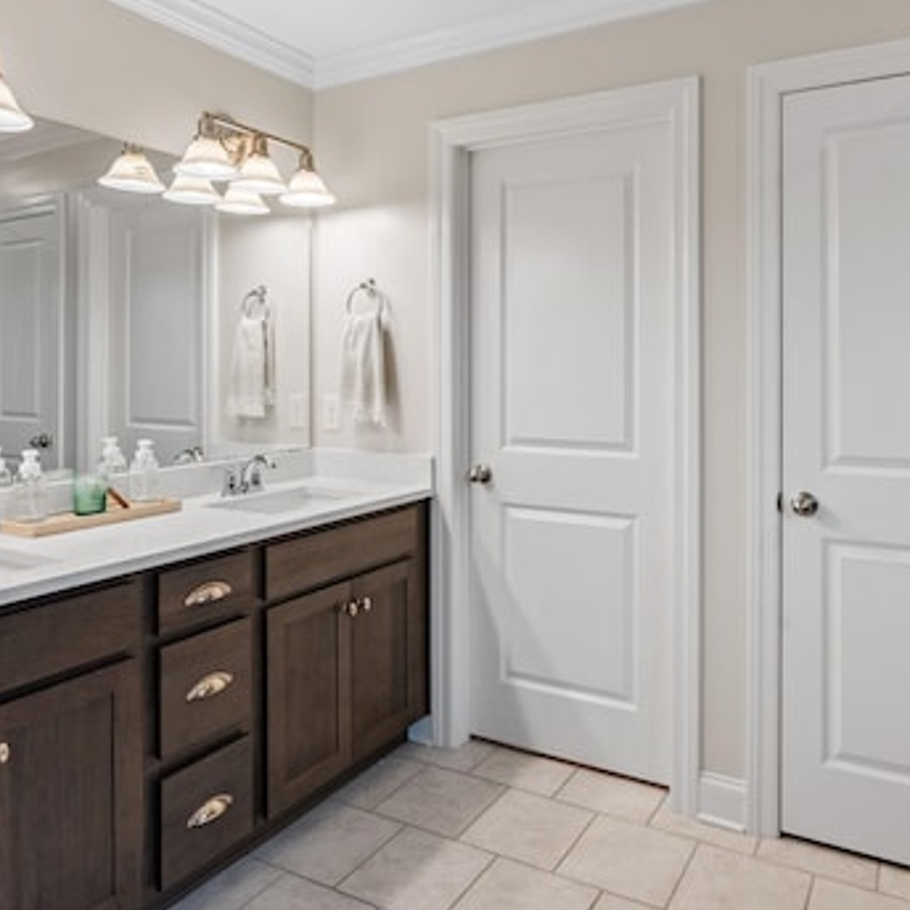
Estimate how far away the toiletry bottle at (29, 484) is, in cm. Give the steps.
Edge pixels: (28, 447), (31, 521)
Actual size ≈ 19.1 cm
Size in pixels = sqrt((31 - 28)^2 + (521 - 447)^2) = 74 px
Focal length ≈ 780 px
Depth = focal length * actual size / size in pixels = 780 * 19.1 / 74 = 201.3 cm
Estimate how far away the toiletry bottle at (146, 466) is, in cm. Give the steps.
Edge pixels: (145, 438), (142, 501)
Actual size ≈ 18.9 cm
Size in pixels = sqrt((145 - 142)^2 + (501 - 438)^2) = 63 px
Depth = focal length * actual size / size in pixels = 780 * 18.9 / 63 = 234.0 cm
